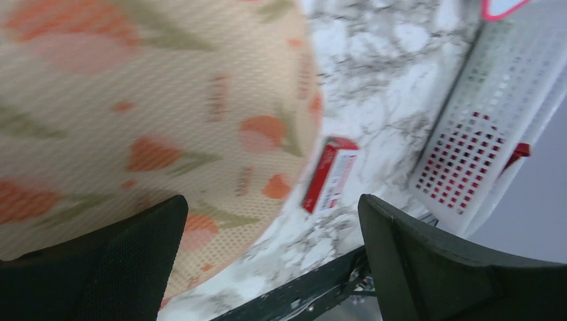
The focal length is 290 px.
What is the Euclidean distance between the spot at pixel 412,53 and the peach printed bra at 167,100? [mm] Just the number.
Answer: 272
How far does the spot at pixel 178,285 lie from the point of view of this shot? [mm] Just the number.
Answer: 165
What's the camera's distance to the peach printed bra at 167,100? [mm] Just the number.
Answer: 109
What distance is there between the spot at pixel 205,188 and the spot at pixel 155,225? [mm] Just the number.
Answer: 37
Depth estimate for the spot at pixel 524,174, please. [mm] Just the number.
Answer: 611
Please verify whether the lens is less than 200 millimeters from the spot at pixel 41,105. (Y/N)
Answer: Y
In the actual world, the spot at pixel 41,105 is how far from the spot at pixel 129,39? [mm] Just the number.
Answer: 33
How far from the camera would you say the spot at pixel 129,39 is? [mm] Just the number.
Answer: 94
